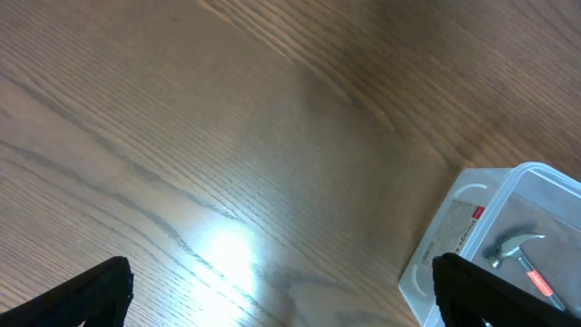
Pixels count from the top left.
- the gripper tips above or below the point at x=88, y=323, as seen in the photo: above
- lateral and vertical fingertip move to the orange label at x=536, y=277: right: 28.1 cm; down: 19.3 cm
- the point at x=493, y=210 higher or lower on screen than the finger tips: higher
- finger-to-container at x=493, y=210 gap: 22.7 cm
